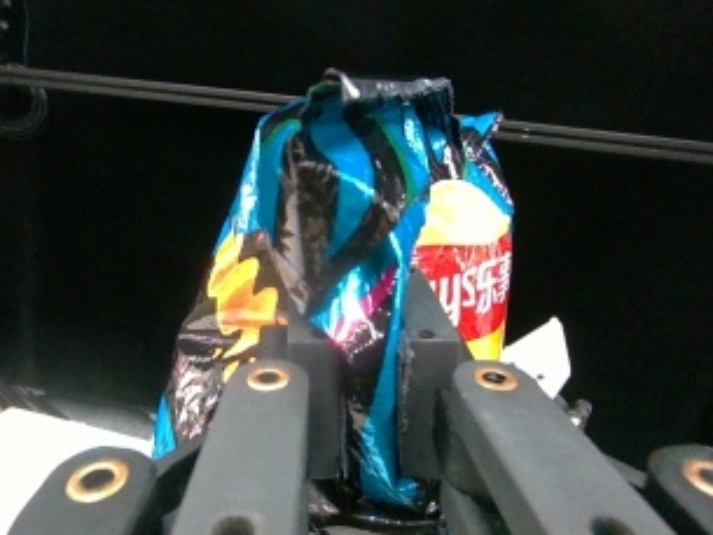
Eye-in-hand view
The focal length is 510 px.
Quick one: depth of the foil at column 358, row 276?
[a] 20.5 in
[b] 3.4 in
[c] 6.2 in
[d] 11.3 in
[b]
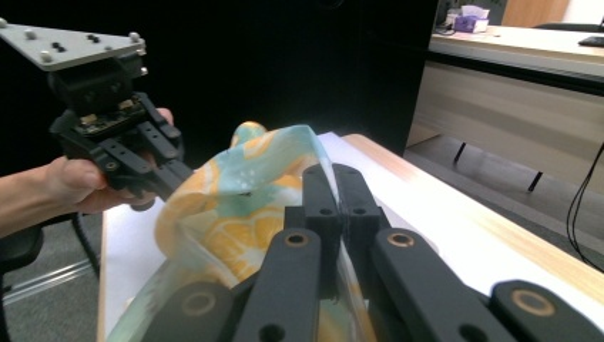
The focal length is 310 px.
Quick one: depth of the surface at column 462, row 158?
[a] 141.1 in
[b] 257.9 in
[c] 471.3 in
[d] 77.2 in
[d]
